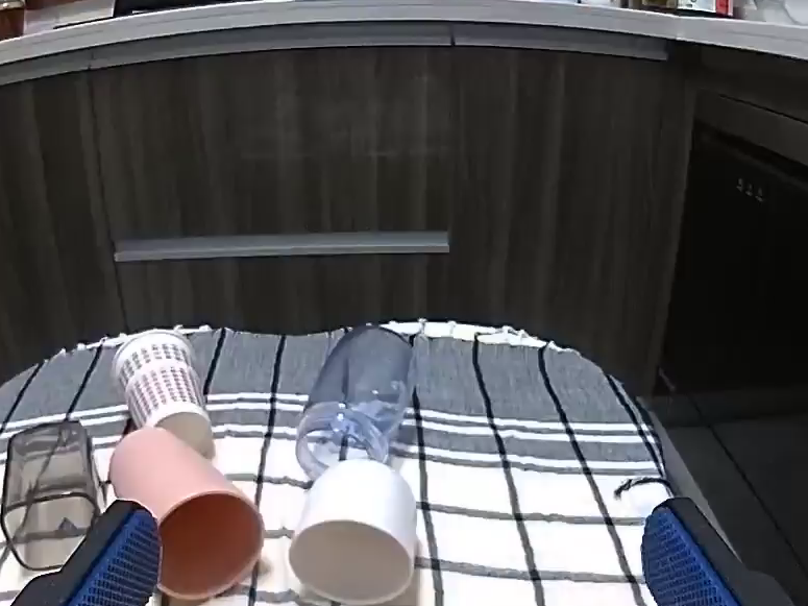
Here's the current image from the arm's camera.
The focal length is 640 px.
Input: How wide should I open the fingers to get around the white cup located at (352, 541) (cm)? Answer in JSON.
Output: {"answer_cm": 6.2}
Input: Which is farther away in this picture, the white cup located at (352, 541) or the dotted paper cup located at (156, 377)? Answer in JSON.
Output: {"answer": "dotted paper cup"}
